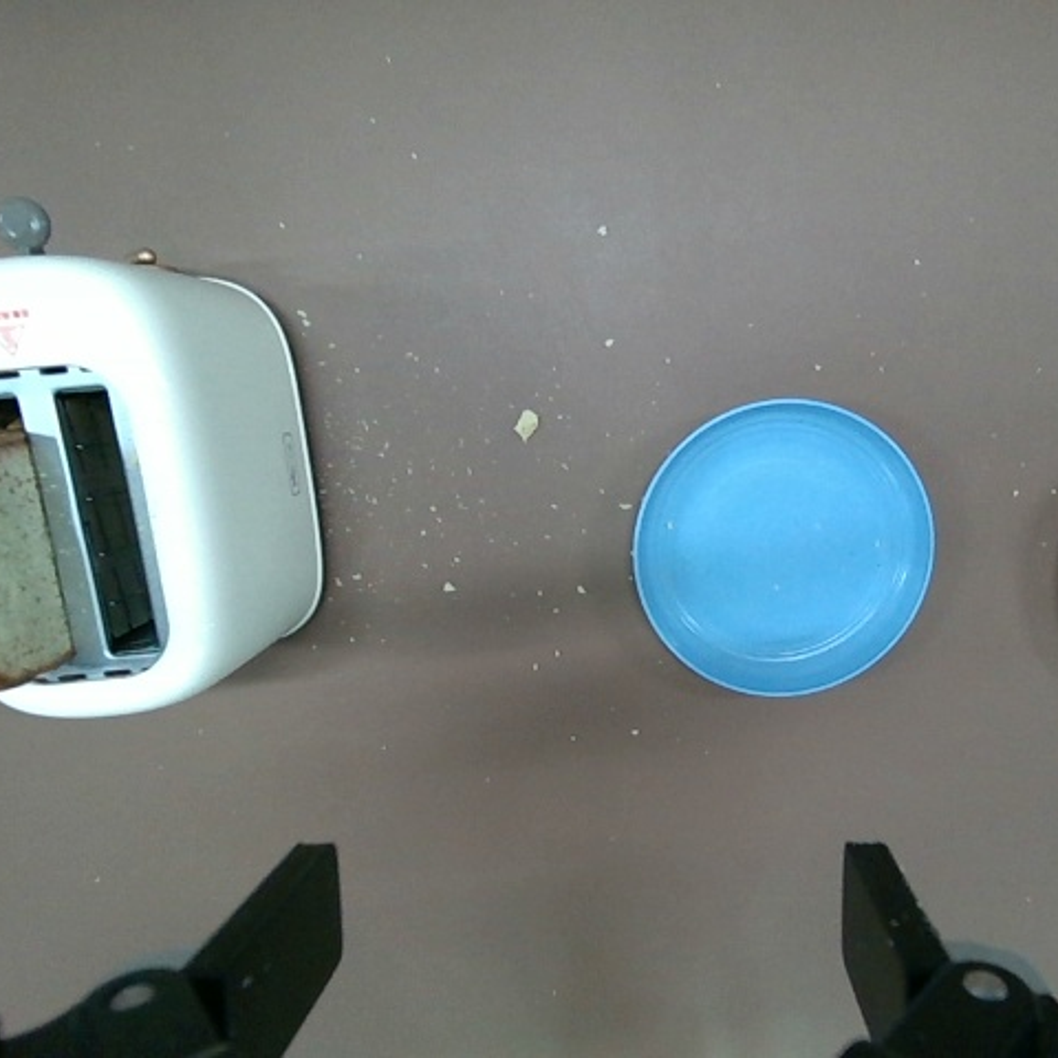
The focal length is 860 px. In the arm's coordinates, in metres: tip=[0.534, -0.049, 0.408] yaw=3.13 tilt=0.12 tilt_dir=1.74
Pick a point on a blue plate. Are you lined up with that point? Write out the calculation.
Blue plate: at (785, 527)
Where the gripper would land: (618, 501)
Offset right in the image ≈ 0.112 m
Offset up in the image ≈ -0.021 m
Image right, in the arm's axes = (cos(yaw), sin(yaw)) = (cos(3.13), sin(3.13)) = (-1.000, 0.012)
Image up, in the arm's axes = (-sin(yaw), cos(yaw)) = (-0.012, -1.000)
Move = offset right × image right + offset up × image up = 0.112 × (-1.000, 0.012) + (-0.021) × (-0.012, -1.000) = (-0.112, 0.022) m
Goal = tip + move = (0.534, -0.049) + (-0.112, 0.022) = (0.422, -0.027) m
Length of the move = √((-0.112)² + 0.022²) = 0.114 m
Lined up (within 0.02 m)? 0.114 ≥ 0.02, so no
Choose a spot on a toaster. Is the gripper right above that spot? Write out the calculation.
Toaster: at (144, 375)
Where the gripper would land: (618, 501)
Offset right in the image ≈ -0.217 m
Offset up in the image ≈ 0.092 m
Image right, in the arm's axes = (cos(yaw), sin(yaw)) = (cos(3.13), sin(3.13)) = (-1.000, 0.012)
Image up, in the arm's axes = (-sin(yaw), cos(yaw)) = (-0.012, -1.000)
Move = offset right × image right + offset up × image up = -0.217 × (-1.000, 0.012) + 0.092 × (-0.012, -1.000) = (0.216, -0.095) m
Goal = tip + move = (0.534, -0.049) + (0.216, -0.095) = (0.750, -0.144) m
Length of the move = √(0.216² + (-0.095)²) = 0.236 m
Lined up (within 0.02 m)? 0.236 ≥ 0.02, so no
